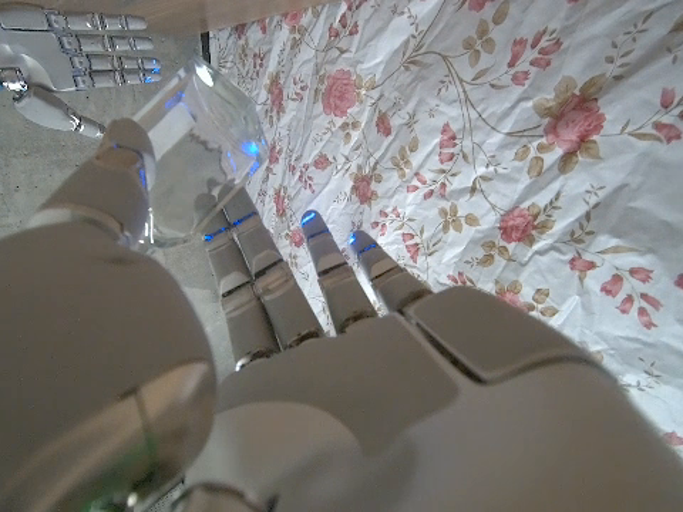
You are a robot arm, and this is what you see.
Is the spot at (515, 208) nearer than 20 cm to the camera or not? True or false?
false

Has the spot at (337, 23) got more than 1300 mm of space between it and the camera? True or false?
false

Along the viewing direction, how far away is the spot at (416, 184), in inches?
22.6 in

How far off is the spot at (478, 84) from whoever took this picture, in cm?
47.7 cm

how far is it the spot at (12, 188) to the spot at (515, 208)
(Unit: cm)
104.2 cm

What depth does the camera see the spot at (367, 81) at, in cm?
59.6 cm

